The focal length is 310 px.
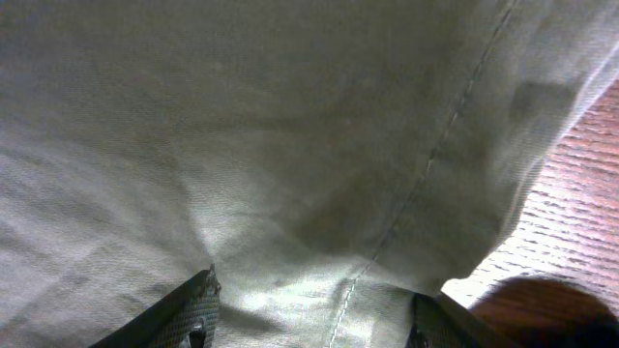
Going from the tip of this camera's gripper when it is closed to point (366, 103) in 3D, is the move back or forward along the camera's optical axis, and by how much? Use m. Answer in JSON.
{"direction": "back", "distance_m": 0.018}

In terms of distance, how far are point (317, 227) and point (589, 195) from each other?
0.068 meters

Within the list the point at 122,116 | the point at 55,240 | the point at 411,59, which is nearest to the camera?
the point at 411,59

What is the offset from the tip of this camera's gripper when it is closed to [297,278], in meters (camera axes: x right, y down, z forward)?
(-0.003, -0.002, 0.003)

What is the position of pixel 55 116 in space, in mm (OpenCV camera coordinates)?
(-76, -17, 95)

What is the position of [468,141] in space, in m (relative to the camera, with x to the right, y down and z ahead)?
(0.039, -0.007, 0.074)

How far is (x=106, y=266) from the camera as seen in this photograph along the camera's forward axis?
0.382 ft

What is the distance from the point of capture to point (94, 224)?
4.32 inches

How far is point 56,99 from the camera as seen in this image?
9.2 cm

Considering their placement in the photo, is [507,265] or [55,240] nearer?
[507,265]

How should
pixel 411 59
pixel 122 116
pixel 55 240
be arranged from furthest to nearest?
pixel 55 240 → pixel 122 116 → pixel 411 59

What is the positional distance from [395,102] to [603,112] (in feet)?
0.142

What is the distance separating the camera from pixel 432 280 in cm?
9.0

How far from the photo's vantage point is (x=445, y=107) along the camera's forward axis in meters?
0.073

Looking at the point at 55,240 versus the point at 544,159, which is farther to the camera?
the point at 55,240

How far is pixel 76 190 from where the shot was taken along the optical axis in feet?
0.345

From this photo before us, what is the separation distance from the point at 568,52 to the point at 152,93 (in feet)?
0.327

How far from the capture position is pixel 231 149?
88 millimetres

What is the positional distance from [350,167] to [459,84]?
3.2 centimetres

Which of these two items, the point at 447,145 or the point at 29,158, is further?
the point at 29,158

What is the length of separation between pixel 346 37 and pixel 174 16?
1.66 inches

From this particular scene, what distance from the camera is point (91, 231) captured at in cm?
11.1

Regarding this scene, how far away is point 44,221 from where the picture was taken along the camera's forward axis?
0.112 m

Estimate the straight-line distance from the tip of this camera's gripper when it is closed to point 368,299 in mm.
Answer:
20

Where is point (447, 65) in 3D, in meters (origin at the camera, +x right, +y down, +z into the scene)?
(0.031, -0.024, 0.070)

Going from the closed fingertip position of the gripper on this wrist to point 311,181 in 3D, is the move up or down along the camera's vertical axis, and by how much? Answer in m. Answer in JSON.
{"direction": "up", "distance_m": 0.033}
